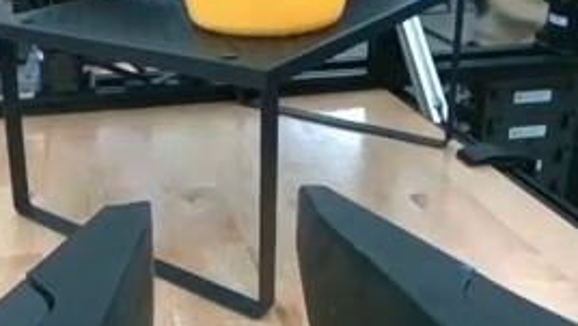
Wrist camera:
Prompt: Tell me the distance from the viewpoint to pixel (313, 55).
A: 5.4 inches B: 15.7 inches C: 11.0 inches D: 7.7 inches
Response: B: 15.7 inches

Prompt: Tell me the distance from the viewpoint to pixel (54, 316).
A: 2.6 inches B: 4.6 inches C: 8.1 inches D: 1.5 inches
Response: A: 2.6 inches

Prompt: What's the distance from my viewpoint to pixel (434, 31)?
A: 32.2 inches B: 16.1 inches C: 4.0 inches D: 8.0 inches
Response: A: 32.2 inches

